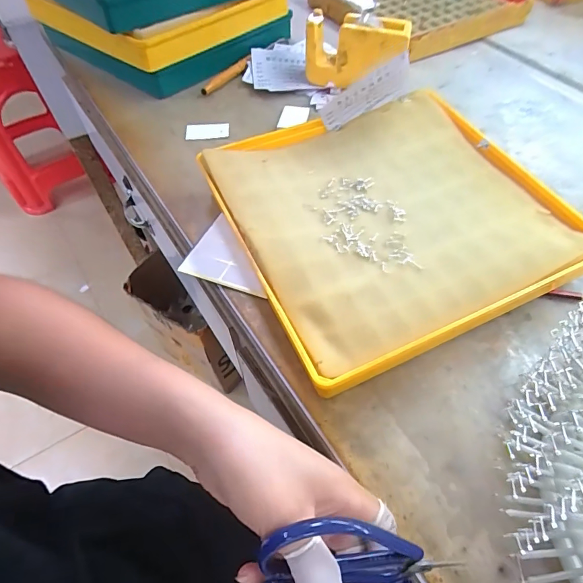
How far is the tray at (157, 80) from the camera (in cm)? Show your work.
Edge pixels: (51, 43), (290, 30)
Physical span: about 35.8 cm
Apparent span = sqrt((290 - 51)^2 + (43 - 30)^2) = 239 px
Focal length: about 390 px
Distance = focal length * physical span / apparent span = 390 * 35.8 / 239 = 58.4 cm
